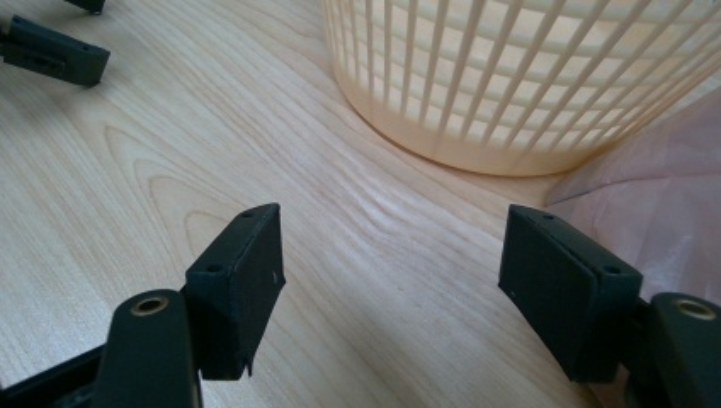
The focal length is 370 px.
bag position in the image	[653, 211]
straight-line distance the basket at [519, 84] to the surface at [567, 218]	58 mm
